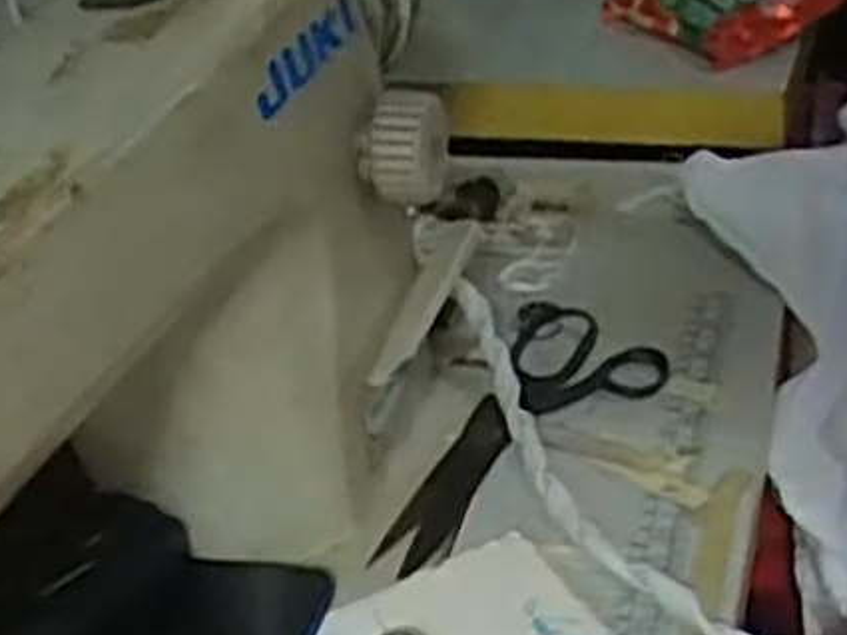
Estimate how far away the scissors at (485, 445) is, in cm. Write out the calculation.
Edges: (372, 563), (651, 347)
Physical size parallel to the image plane ≈ 15.1 cm
Size in the image = √((651 - 372)² + (563 - 347)²) = 353 px
Focal length ≈ 1400 px
Distance = focal length · physical size / size in the image = 1400 · 15.1 / 353 = 59.9 cm
